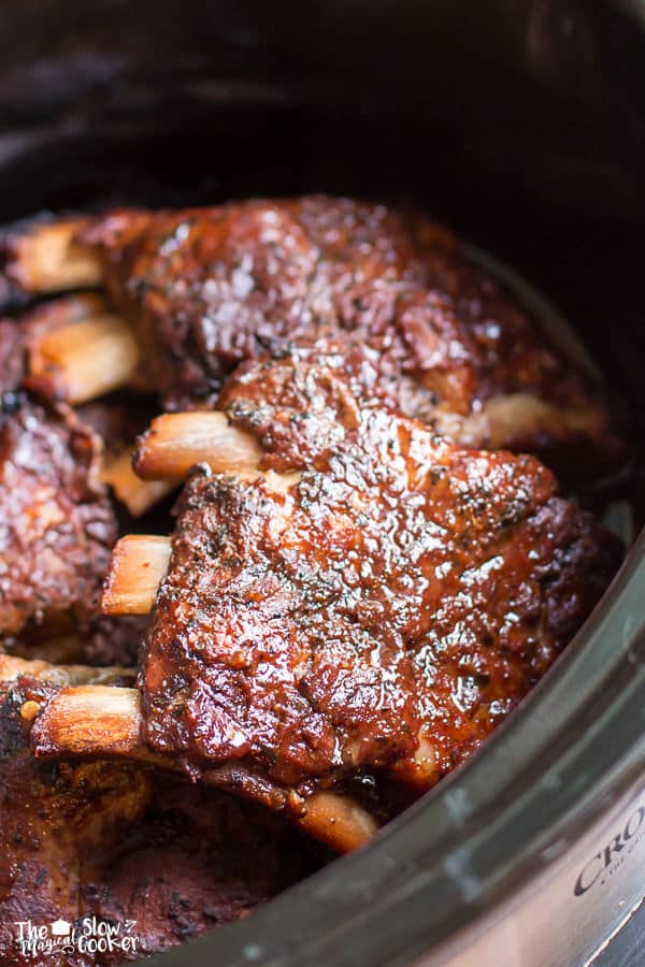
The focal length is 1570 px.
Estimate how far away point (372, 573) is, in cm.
32.0
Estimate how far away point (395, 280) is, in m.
0.395
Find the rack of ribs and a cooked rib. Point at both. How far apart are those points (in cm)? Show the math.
Rack of ribs: pixel (346, 608), depth ≈ 31.5 cm
Cooked rib: pixel (356, 291), depth ≈ 38.6 cm
Offset across the image ≈ 7.2 cm
Depth offset = 38.6 - 31.5 = 7.1 cm
Distance = √(offset across the image² + depth offset²) = √(7.2² + 7.1²) = 10.1 cm
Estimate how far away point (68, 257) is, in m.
0.425
